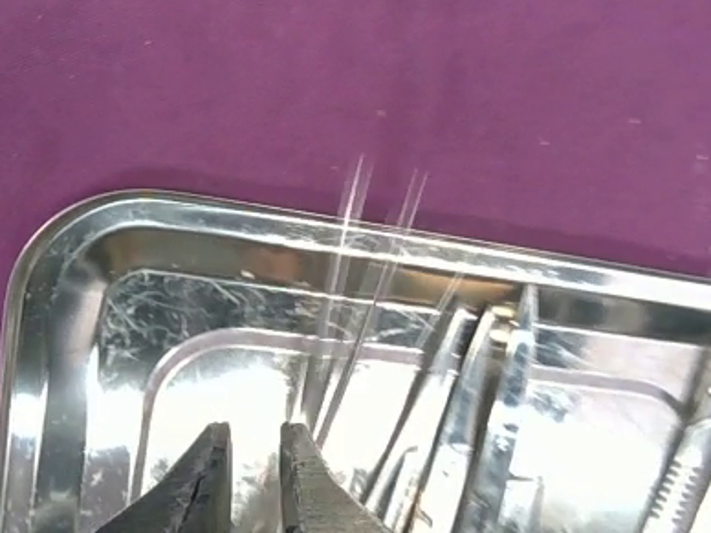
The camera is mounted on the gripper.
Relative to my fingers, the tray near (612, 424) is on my right.
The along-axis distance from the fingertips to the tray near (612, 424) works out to 40 millimeters.
